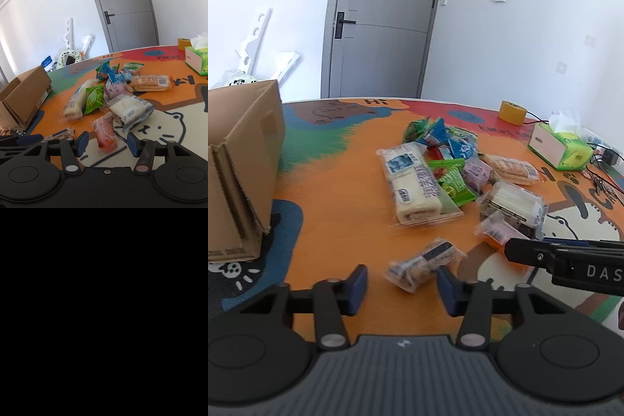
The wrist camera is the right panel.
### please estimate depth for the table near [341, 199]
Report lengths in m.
The table near [341, 199] sits 0.234 metres from the camera.

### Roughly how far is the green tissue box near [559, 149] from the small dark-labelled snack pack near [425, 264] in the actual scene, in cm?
Measured in 3D, the distance from the green tissue box near [559, 149] to the small dark-labelled snack pack near [425, 264] is 38.9 centimetres.

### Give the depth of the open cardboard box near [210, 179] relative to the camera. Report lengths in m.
The camera sees the open cardboard box near [210, 179] at a depth of 0.096 metres.

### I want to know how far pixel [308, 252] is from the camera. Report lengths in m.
In this image, the depth of pixel [308, 252] is roughly 0.176 metres.

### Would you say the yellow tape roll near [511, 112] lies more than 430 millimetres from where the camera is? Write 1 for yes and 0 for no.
1

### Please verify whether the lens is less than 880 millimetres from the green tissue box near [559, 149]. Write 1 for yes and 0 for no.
1

